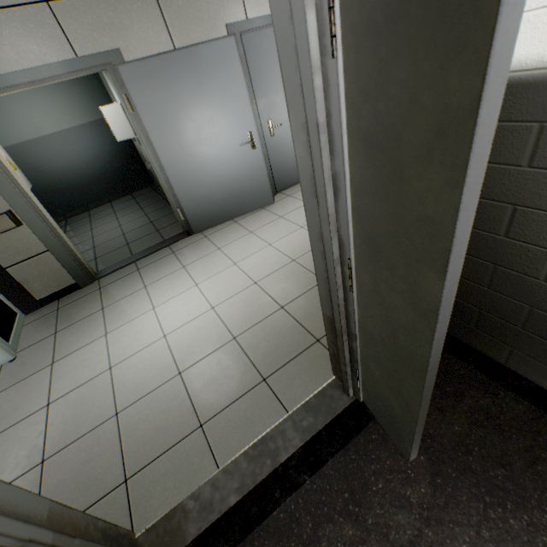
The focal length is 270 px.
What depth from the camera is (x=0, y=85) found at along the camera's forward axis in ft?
8.20

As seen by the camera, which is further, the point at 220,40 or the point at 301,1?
the point at 220,40

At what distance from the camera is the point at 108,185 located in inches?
253

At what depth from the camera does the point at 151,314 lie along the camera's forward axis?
283 centimetres

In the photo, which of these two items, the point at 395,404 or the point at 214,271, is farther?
the point at 214,271

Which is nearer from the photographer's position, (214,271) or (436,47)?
(436,47)

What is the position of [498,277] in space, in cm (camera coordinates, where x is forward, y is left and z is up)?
(143, -118, -2)

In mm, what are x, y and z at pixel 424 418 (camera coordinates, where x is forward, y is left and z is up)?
(1134, -625, -601)

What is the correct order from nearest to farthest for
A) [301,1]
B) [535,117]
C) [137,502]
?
1. [301,1]
2. [535,117]
3. [137,502]

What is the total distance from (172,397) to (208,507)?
76 cm

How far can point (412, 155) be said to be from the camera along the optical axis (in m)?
0.60

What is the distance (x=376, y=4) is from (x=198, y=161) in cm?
337

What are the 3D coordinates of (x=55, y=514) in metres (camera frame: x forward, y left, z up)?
(1.04, 0.83, -0.92)

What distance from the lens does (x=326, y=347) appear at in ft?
6.72

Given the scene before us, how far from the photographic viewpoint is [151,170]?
6035 mm

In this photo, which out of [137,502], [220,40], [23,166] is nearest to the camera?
[137,502]

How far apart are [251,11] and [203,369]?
4.12 meters

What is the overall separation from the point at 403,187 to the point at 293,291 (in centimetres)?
199

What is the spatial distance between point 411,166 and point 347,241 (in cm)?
40

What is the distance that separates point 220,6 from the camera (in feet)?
10.3

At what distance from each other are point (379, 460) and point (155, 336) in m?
2.04

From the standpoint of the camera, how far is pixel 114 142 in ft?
20.2

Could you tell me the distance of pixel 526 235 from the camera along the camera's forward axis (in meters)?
1.23
